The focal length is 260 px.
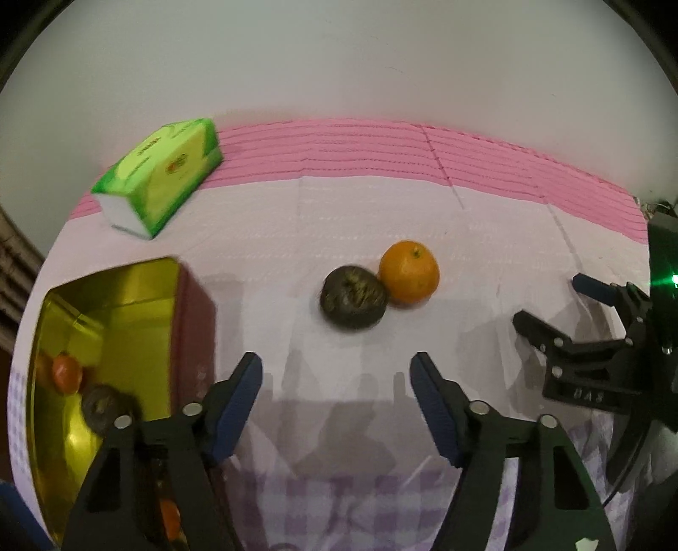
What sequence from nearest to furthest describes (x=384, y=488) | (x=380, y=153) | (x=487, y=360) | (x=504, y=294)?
(x=384, y=488), (x=487, y=360), (x=504, y=294), (x=380, y=153)

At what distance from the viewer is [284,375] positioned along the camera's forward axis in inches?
5.80

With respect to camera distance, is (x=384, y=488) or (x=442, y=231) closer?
(x=384, y=488)

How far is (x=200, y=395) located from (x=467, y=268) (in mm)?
203

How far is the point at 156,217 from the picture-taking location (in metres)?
0.20

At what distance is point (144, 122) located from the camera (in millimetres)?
268

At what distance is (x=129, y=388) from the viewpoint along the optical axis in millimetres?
133

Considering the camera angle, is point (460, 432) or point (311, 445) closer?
point (460, 432)

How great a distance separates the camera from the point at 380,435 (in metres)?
0.13

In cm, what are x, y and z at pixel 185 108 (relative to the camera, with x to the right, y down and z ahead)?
(-22.6, -26.7, 27.0)

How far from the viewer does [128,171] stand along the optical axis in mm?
167

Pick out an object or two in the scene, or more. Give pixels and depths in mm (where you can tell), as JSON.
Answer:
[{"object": "pale pink dotted tablecloth", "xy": [297, 221], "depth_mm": 210}, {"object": "round orange citrus fruit", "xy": [409, 271], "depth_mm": 150}, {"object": "small orange fruit", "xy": [67, 372]}]

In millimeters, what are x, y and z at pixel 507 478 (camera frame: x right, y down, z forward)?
(109, 122, 107)

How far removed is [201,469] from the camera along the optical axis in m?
0.05

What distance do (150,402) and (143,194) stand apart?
173mm

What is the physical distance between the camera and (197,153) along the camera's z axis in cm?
21.9

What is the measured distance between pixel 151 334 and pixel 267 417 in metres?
0.11

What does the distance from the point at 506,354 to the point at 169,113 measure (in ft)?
1.65
